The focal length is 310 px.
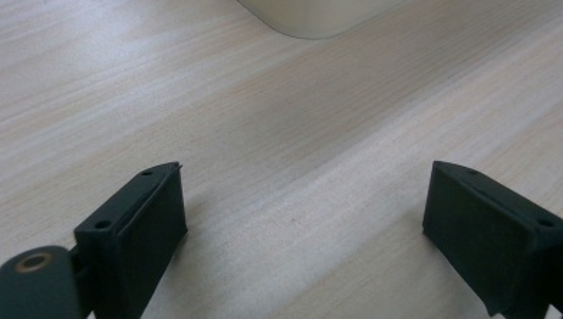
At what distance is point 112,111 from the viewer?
127 mm

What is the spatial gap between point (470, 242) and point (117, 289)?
3.13 inches

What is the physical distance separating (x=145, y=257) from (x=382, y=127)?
97 mm

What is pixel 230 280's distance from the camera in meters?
0.097

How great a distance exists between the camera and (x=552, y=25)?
0.515ft

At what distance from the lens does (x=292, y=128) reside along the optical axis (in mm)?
124

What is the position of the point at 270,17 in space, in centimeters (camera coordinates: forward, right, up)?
(14.6, -0.5, 6.7)

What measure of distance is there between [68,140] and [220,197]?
66mm

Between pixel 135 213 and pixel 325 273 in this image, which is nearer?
pixel 135 213

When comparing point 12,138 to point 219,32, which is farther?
point 219,32

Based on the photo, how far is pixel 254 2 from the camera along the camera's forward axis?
5.86 inches

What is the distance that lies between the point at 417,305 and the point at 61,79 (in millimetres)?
163

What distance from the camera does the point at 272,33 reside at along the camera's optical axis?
0.491 feet

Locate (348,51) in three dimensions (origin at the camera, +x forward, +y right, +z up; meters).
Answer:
(0.145, 0.031, 0.051)

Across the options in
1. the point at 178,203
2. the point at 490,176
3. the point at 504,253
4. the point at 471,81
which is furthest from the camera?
the point at 471,81

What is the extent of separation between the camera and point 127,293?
0.062m

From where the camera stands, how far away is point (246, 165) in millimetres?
116
